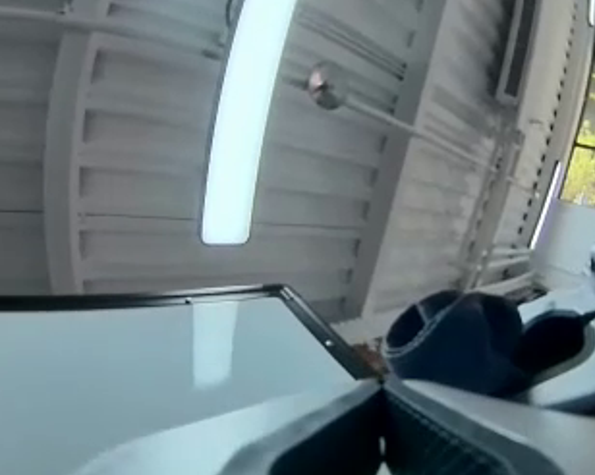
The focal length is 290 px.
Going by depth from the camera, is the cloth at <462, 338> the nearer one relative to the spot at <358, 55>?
Yes
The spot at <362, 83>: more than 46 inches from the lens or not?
Yes
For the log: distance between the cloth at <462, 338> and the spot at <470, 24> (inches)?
About 102.7 inches
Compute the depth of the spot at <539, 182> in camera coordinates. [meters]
About 3.235 meters
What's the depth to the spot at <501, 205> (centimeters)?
About 241.9 centimeters
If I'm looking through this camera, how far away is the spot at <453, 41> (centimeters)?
About 169.0 centimeters
